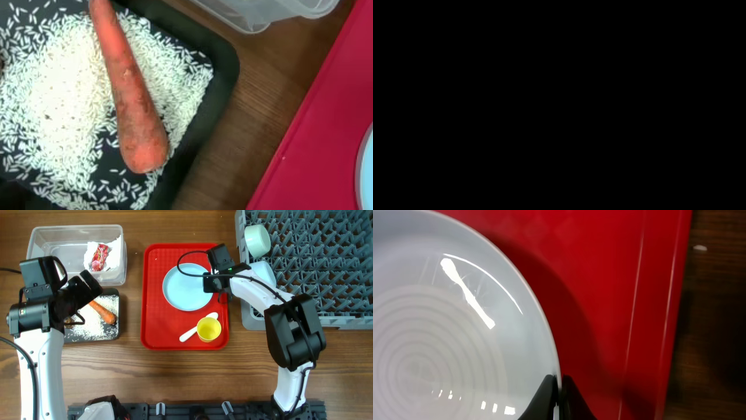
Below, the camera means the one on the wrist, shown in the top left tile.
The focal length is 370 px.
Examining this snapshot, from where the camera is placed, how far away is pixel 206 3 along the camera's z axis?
32.5cm

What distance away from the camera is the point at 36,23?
29.9 cm

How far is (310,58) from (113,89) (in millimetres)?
192

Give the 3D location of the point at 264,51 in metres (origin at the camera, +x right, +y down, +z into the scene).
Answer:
(0.074, -0.050, 0.347)

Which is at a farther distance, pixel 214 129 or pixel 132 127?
pixel 214 129

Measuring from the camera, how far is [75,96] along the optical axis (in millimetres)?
305

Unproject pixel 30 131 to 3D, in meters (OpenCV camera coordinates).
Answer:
(-0.121, 0.020, 0.300)

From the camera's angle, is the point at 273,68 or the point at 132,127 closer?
the point at 132,127

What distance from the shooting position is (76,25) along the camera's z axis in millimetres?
305

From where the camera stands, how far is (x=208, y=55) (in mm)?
328

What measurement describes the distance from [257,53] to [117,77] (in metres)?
0.135

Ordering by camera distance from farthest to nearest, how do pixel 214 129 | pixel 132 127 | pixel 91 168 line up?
pixel 214 129 > pixel 91 168 > pixel 132 127

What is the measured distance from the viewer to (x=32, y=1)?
0.298 meters

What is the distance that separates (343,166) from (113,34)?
253 millimetres

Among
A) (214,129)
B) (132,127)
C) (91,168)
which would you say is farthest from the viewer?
(214,129)

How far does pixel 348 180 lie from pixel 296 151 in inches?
2.53

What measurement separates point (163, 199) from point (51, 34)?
16.4cm

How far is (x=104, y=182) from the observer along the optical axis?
31.4 cm

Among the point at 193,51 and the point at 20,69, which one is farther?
the point at 193,51

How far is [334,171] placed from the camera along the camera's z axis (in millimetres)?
363

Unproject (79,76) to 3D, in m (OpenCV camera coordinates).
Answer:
(-0.086, -0.024, 0.306)

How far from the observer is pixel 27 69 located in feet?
0.978

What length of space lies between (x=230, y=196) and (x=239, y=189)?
0.034 ft
